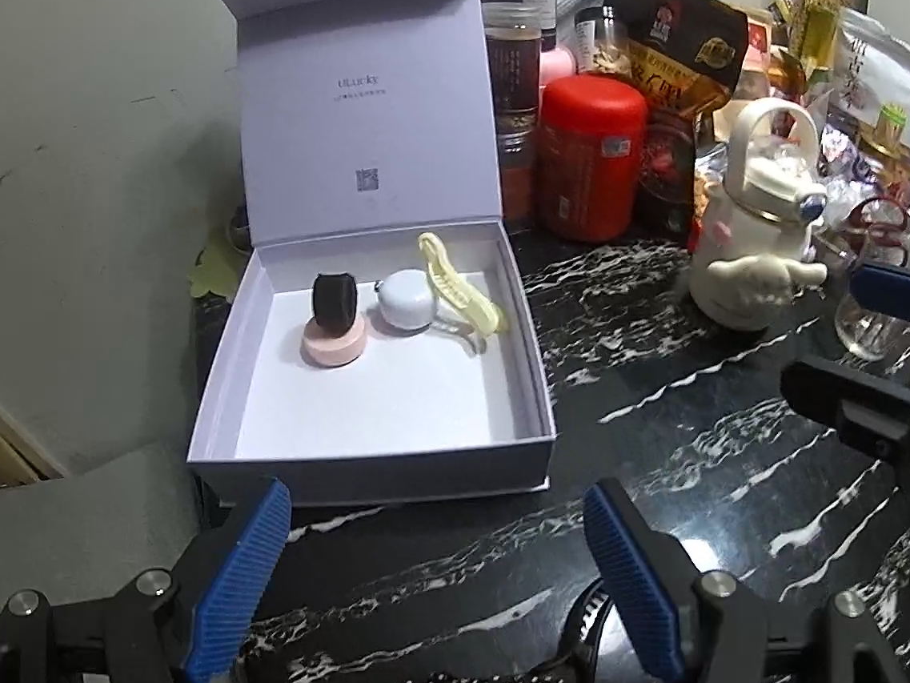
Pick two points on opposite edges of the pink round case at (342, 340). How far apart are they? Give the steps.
True size ≈ 5.1 cm
Edge pixels: (302, 346), (366, 338)
Size in pixels = sqrt((366 - 302)^2 + (346 - 338)^2) = 64 px
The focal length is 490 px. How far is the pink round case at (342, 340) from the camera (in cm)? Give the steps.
Distance from the camera = focal length * true size / size in pixels = 490 * 5.1 / 64 = 39.0 cm
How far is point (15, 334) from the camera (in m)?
0.499
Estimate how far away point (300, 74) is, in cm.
37.0
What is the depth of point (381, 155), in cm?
39.2
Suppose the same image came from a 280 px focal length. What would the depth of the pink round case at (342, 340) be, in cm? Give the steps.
Distance from the camera = focal length * true size / size in pixels = 280 * 5.1 / 64 = 22.3 cm
